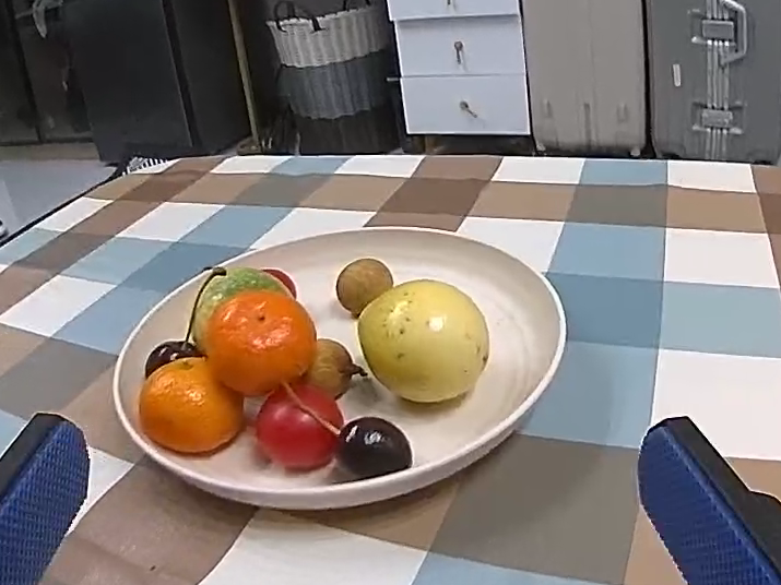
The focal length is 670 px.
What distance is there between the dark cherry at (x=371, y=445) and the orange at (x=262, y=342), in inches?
~2.7 inches
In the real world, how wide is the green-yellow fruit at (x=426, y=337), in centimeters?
Maybe 5.7 centimeters.
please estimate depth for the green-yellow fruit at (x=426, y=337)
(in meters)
It's roughly 0.287 meters from the lens.
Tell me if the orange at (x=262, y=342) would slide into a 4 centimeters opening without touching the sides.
No.
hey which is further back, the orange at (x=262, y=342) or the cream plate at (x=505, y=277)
The cream plate, it's more distant.
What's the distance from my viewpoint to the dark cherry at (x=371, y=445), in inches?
Estimated at 10.4 inches.
